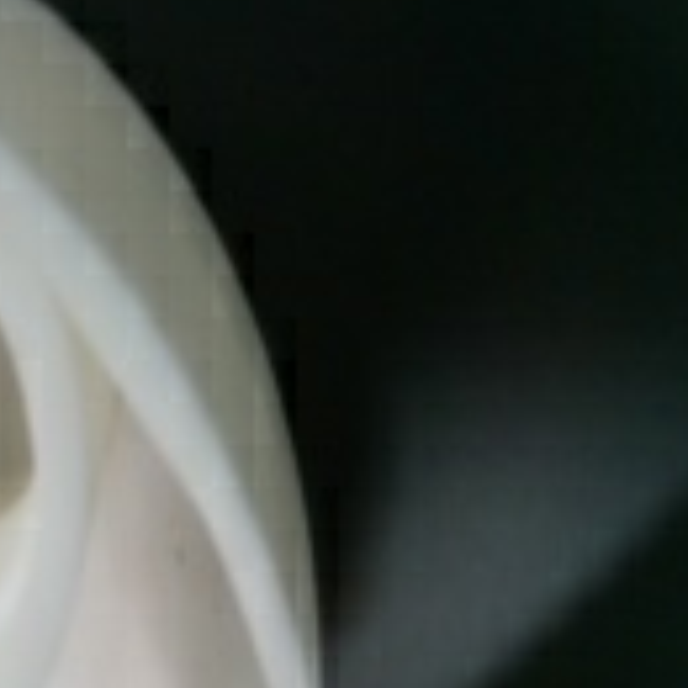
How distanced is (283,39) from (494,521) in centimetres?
4.0

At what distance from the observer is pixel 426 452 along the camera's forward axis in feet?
0.316

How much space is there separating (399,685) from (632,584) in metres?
0.028

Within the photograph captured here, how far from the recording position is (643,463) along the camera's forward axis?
3.93 inches

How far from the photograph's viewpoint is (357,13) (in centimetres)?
8.7

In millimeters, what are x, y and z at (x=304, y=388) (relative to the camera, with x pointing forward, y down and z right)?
(93, 3, -4)

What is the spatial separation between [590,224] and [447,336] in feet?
0.054

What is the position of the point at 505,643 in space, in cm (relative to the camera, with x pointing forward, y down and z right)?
(10.2, 2.0, 1.9)

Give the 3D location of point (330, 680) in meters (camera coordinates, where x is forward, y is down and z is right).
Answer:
(0.100, 0.023, -0.002)

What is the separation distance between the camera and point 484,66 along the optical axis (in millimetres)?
89

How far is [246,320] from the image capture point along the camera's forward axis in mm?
88

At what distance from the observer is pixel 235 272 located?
8.9cm

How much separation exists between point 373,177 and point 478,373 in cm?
1.8

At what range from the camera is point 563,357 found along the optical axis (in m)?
0.096

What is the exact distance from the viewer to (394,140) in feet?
0.294

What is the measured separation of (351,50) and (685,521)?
5.0 centimetres

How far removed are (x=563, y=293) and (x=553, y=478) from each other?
0.041ft

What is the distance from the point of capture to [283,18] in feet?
0.282
